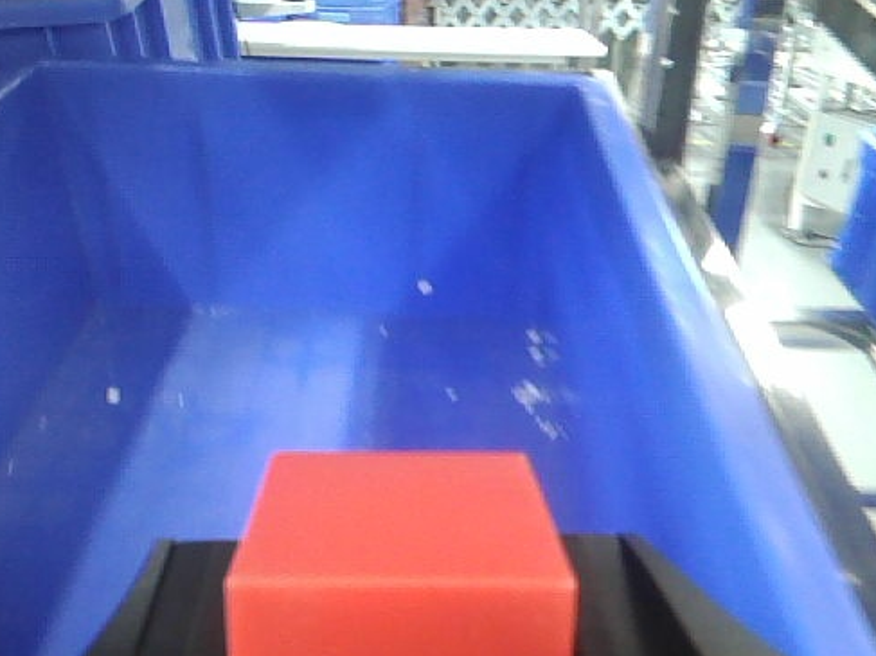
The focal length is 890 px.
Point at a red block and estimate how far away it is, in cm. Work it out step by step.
Position in the image: (403, 585)
Opposite edges: (229, 635), (572, 635)
Size in the image = 572 - 229 = 343 px
Real size ≈ 3.2 cm
Distance from the camera = focal length · real size / size in the image = 890 · 3.2 / 343 = 8.3 cm
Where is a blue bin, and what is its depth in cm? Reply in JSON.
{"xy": [96, 301], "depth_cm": 55.3}
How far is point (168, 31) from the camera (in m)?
0.59
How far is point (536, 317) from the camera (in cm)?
59.4
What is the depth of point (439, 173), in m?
0.55
